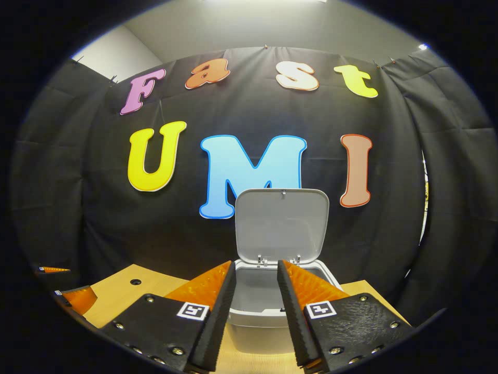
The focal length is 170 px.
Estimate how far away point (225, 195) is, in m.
0.493
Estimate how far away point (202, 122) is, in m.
0.510
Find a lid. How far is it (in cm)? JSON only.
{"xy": [280, 213], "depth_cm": 31.0}
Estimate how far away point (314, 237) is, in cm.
31.4
